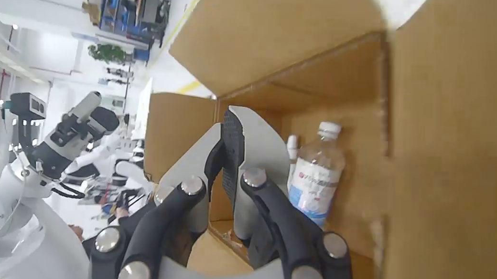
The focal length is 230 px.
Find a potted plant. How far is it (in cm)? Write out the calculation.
Pixel: (107, 51)
Edge pixels: (88, 53), (131, 53)
Apparent span = 131 - 88 = 43 px
Actual span ~ 108.4 cm
Distance from the camera = focal length * actual span / apparent span = 230 * 108.4 / 43 = 579.8 cm
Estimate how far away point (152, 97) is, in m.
0.401
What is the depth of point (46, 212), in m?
0.382
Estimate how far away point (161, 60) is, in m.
5.155
